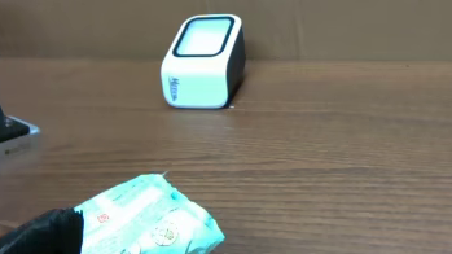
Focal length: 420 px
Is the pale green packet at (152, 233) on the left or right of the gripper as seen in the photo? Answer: With the gripper as reference, the pale green packet at (152, 233) sits to the left.
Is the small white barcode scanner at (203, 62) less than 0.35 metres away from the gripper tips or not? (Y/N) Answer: N
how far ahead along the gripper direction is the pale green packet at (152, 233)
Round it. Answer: The approach depth from the fingertips to the pale green packet at (152, 233) is about 0.09 metres.
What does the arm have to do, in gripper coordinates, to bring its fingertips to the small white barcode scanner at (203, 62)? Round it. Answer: The fingertips will meet the small white barcode scanner at (203, 62) after a gripper-frame move of 0.10 metres left, 0.13 metres down and 0.41 metres forward.
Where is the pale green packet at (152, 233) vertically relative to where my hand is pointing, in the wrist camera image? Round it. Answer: The TCP, moving up or down in the tool frame to center on the pale green packet at (152, 233), needs to go 0.09 metres down.
